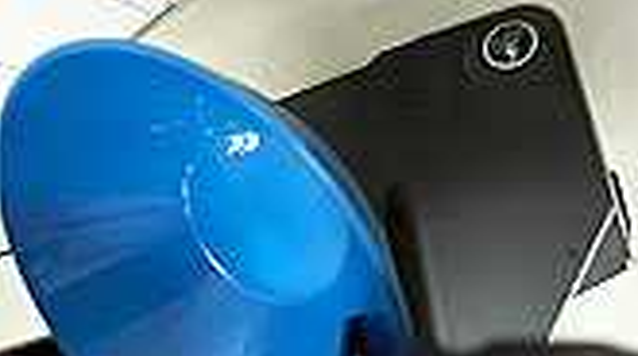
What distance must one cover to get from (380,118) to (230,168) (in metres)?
0.316

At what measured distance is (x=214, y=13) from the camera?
1003 millimetres

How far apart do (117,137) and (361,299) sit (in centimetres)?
13.1

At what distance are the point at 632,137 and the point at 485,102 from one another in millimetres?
345

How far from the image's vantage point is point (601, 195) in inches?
13.49

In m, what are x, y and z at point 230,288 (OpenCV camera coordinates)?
(-0.048, 0.060, 0.190)

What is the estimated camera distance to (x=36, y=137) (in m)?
0.145

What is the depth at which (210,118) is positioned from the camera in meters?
0.161

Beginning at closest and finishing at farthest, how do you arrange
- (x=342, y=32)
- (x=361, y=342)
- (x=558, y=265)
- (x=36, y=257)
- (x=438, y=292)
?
(x=361, y=342) → (x=36, y=257) → (x=558, y=265) → (x=438, y=292) → (x=342, y=32)

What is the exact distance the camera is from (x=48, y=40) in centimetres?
91.9

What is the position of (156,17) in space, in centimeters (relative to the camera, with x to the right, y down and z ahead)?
(-52.1, -51.7, 112.3)

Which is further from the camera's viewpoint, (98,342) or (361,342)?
(98,342)

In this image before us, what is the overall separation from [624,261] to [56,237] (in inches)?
20.21

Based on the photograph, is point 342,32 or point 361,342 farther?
point 342,32

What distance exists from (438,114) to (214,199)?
32.7cm

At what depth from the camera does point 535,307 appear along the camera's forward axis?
0.359m

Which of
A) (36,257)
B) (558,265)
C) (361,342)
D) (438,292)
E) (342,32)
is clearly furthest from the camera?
(342,32)

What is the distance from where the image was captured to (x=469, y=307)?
387 mm

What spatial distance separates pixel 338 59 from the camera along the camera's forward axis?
823 millimetres

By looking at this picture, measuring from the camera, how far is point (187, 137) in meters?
0.170

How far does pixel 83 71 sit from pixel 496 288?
16.04 inches

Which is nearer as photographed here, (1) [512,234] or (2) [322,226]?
(2) [322,226]

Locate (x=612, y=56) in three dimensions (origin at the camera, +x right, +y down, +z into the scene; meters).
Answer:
(0.484, -0.201, 0.572)
